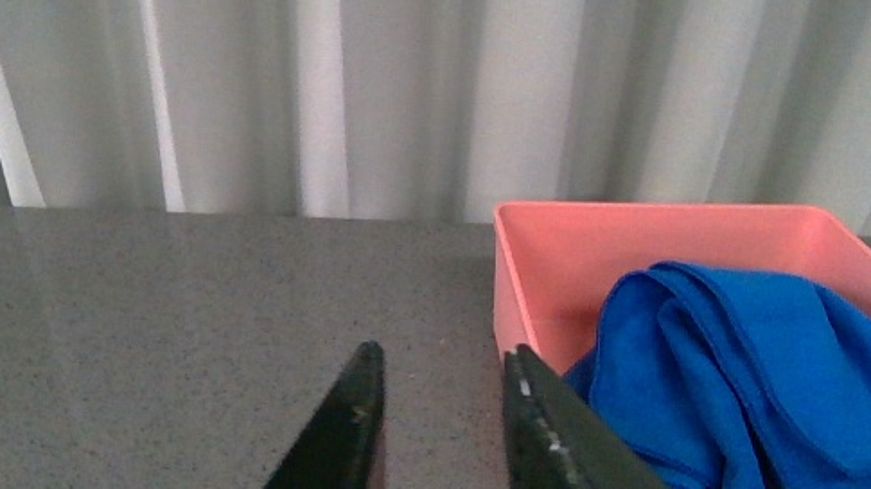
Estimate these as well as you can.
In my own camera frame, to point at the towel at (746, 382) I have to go down.
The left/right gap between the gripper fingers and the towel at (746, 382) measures 21.3 cm right.
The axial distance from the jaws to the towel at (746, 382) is 23.3 cm.
